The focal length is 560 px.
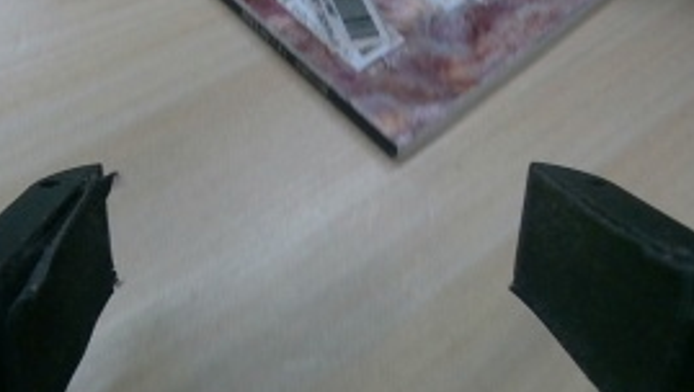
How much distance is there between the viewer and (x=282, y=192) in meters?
0.140

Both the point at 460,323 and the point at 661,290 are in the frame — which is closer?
the point at 661,290

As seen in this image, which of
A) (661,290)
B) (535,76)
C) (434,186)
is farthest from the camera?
(535,76)

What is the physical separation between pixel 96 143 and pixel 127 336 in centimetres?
5.1

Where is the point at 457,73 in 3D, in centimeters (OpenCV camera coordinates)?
(3.1, -3.5, 16.1)

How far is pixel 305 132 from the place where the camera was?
15.0 cm

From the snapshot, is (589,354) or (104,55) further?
(104,55)

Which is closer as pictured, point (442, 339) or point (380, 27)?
point (442, 339)

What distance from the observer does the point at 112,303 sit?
0.120 meters

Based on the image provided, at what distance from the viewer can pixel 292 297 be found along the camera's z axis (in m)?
0.129

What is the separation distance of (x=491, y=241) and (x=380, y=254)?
0.028m

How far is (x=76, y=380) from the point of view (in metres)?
0.111

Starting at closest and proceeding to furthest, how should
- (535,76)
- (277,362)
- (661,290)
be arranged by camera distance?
(661,290)
(277,362)
(535,76)

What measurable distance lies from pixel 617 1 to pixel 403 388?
0.470 feet

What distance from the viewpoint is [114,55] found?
15.1cm

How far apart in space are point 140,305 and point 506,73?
118 millimetres

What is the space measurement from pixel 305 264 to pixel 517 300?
0.050 metres

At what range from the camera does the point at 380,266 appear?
5.36 inches

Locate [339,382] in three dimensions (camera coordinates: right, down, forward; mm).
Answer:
(-2, 39, 122)

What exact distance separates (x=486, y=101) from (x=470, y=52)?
1.6cm

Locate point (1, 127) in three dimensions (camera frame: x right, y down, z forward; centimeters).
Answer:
(-9.0, -1.7, 13.4)

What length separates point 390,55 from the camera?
0.525ft

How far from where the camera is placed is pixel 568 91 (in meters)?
0.168
